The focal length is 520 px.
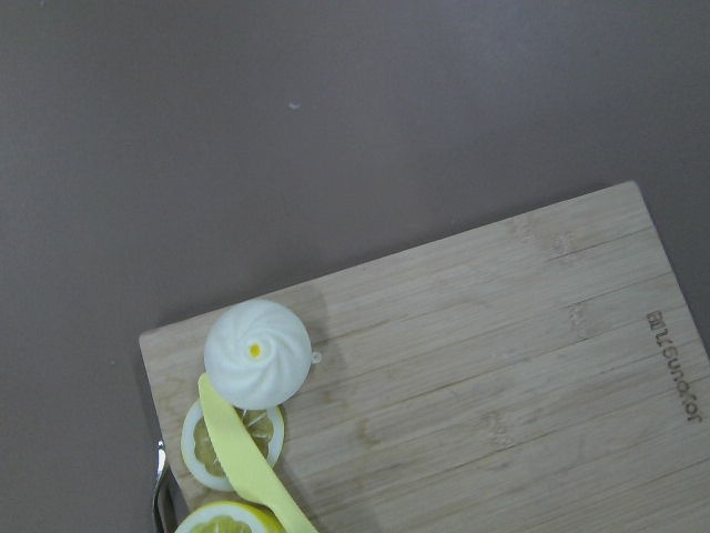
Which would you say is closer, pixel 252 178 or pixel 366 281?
pixel 366 281

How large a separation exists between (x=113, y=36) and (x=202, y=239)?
0.523 ft

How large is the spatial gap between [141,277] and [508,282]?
9.07 inches

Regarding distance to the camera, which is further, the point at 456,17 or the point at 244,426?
the point at 456,17

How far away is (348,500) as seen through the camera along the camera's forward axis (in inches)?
11.49

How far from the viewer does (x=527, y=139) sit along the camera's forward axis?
0.35 metres

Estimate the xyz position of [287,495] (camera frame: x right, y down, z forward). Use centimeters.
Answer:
(-3.7, 12.4, 28.3)

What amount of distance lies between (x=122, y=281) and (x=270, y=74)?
169 millimetres

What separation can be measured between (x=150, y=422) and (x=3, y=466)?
0.289 feet

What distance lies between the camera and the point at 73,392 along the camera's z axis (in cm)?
31.2

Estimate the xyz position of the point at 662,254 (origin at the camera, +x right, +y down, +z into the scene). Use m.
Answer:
(0.196, -0.009, 0.328)

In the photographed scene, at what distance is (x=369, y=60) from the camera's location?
361 millimetres

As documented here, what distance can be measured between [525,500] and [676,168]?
9.64 inches

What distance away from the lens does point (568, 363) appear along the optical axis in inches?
12.28

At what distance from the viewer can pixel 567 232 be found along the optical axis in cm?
32.8

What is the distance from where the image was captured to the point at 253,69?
35.6 cm

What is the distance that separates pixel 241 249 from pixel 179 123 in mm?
97

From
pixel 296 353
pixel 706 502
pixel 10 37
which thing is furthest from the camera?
pixel 10 37

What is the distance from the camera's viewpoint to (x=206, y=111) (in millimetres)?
349

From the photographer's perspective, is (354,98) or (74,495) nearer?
(74,495)

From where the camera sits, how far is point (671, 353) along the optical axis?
0.32 m

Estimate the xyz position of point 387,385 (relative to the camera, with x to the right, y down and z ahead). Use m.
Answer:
(0.019, 0.069, 0.305)

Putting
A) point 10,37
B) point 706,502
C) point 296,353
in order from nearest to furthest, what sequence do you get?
point 296,353, point 706,502, point 10,37
